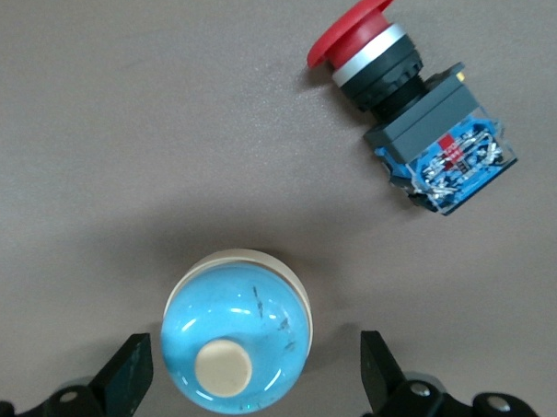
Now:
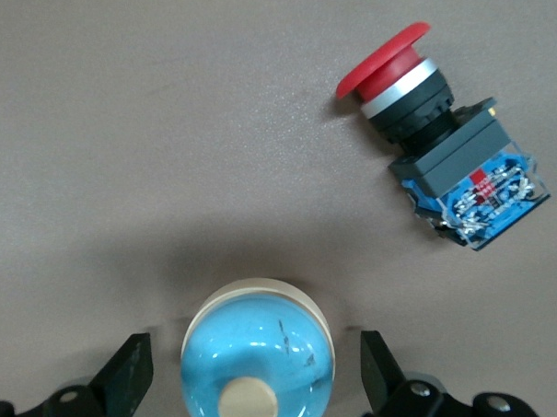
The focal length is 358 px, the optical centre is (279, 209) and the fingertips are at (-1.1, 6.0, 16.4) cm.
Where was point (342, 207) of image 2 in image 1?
[318, 178]
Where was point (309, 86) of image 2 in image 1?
[283, 56]
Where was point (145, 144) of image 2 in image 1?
[122, 119]
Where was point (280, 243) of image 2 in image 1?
[258, 215]
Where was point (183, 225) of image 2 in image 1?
[163, 199]
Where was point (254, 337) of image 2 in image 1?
[229, 303]
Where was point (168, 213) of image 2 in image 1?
[148, 186]
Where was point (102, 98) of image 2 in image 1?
[77, 73]
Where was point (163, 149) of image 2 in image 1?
[140, 124]
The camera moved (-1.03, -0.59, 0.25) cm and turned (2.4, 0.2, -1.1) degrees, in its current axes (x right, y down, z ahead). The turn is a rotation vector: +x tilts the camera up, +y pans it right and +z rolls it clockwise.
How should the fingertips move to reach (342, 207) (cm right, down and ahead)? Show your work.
In image 1: (318, 178)
Lens distortion: small
Corrected for the turn = (318, 178) rotated by (-2.4, -0.2, 1.1) degrees = (317, 194)
Disparity in x = 317 - 342 = -25 px
Pixels from centre = 317 - 279 = 38 px
Depth = (focal length · move right - pixels from centre · move ahead) / disparity = (358 · (-1.03) - 38 · 0.25) / (-25) = (-368.74 - 9.5) / (-25) = -378.24 / (-25) = 15.1 cm
Right of the camera = (x - centre x) · depth / focal length = (342 - 279) · 15.1 / 358 = 2.7 cm
Down from the camera = (y - centre y) · depth / focal length = (207 - 209) · 15.1 / 358 = -0.1 cm
From the fingertips = (right, down, depth) - fingertips = (2.7, -0.1, 15.1) - (-1.1, 6.0, 16.4) = (3.8, -6.1, -1.3) cm
Would the fingertips close on that exact spot? no
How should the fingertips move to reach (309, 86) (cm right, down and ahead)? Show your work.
In image 1: (283, 56)
Lens distortion: small
Corrected for the turn = (283, 56) rotated by (-2.4, -0.2, 1.1) degrees = (284, 74)
Disparity in x = 284 - 309 = -25 px
Pixels from centre = 284 - 279 = 5 px
Depth = (focal length · move right - pixels from centre · move ahead) / disparity = (358 · (-1.03) - 5 · 0.25) / (-25) = (-368.74 - 1.25) / (-25) = -369.99 / (-25) = 14.8 cm
Right of the camera = (x - centre x) · depth / focal length = (309 - 279) · 14.8 / 358 = 1.2 cm
Down from the camera = (y - centre y) · depth / focal length = (86 - 209) · 14.8 / 358 = -5.1 cm
From the fingertips = (right, down, depth) - fingertips = (1.2, -5.1, 14.8) - (-1.1, 6.0, 16.4) = (2.3, -11.1, -1.6) cm
Would the fingertips close on that exact spot? no
